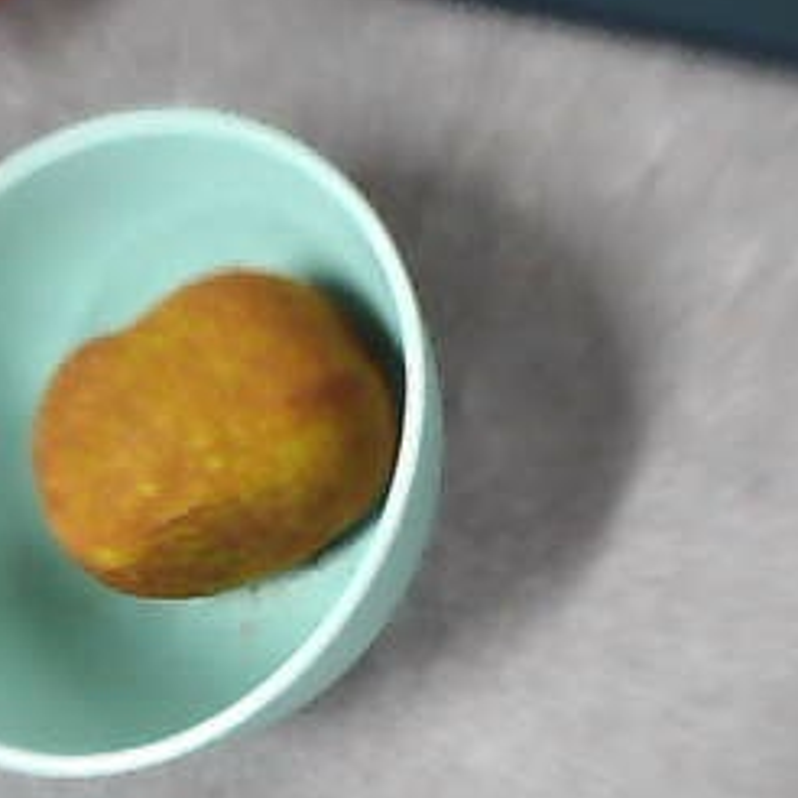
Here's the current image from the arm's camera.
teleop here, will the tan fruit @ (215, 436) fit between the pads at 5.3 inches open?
yes

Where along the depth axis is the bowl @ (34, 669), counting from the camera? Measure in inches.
11 inches

